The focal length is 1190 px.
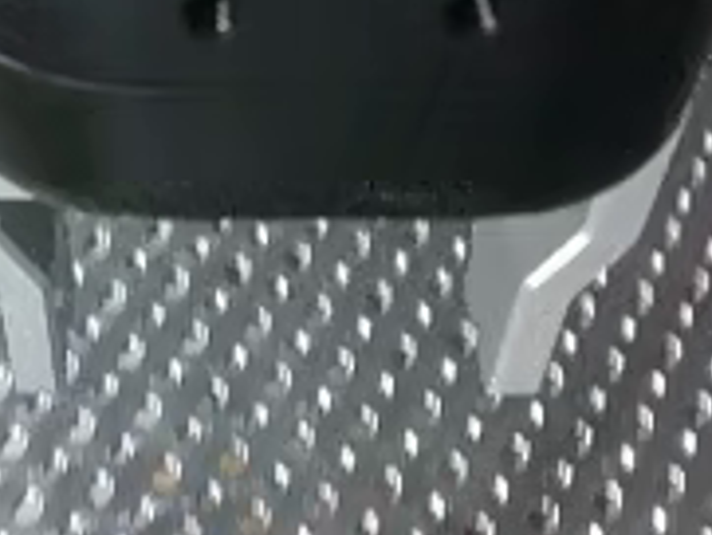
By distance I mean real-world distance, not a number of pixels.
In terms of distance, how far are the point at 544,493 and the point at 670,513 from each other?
0.119 feet

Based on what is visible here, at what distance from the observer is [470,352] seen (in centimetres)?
37.1

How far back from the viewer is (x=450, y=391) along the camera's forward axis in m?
0.362

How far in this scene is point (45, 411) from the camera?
33.4cm

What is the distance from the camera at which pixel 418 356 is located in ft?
1.203

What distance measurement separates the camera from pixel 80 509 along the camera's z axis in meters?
0.322

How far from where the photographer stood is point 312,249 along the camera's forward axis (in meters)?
0.379

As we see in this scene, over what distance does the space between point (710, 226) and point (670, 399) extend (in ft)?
0.219

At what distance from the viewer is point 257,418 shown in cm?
34.9

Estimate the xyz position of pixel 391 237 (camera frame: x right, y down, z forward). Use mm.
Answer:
(11, -9, 387)

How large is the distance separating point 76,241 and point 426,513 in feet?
0.438

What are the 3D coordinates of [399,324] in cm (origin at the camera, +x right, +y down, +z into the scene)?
(1.3, 1.8, 37.1)

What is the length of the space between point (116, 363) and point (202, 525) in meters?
0.055

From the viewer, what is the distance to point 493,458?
0.354 m

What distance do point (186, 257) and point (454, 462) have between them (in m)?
0.102

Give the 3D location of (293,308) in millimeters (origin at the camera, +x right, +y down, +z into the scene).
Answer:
(-19, 13, 367)

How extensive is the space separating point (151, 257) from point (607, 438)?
0.147m

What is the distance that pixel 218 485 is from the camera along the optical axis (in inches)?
13.14
